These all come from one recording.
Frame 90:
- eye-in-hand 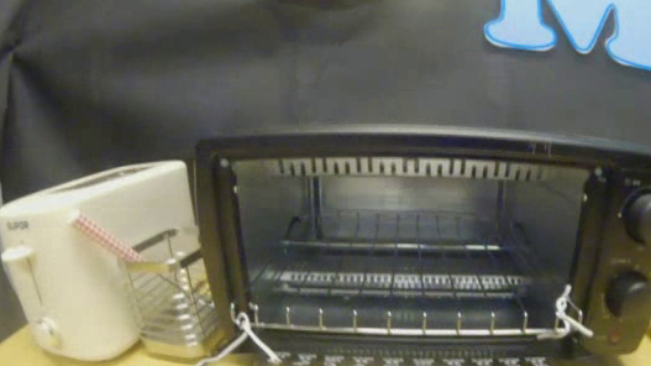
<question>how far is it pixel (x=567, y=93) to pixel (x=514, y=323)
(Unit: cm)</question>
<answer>Just about 45.3 cm.</answer>
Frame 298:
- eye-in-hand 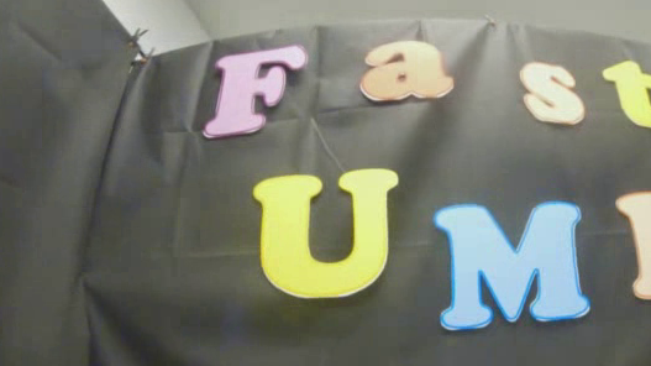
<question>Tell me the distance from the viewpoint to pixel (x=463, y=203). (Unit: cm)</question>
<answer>It's about 91.0 cm away.</answer>
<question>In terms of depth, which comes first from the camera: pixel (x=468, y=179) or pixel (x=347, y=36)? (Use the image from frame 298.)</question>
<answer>The nearer one is pixel (x=468, y=179).</answer>
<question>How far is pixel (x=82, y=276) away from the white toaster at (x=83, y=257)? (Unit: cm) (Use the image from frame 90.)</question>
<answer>roughly 1.9 cm</answer>
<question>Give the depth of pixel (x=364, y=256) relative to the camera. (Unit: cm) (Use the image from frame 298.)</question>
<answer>88.5 cm from the camera.</answer>
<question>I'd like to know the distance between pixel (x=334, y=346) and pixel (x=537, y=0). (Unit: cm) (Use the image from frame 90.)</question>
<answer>Best guess: 64.8 cm.</answer>
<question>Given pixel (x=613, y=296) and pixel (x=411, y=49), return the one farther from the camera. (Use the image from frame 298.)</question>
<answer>Pixel (x=411, y=49) is farther.</answer>
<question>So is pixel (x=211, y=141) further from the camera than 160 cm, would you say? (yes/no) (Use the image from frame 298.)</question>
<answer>No</answer>
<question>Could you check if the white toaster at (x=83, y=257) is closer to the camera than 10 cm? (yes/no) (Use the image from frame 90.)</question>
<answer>No</answer>
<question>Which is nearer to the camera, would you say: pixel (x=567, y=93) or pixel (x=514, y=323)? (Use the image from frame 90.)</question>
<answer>Going with pixel (x=514, y=323).</answer>
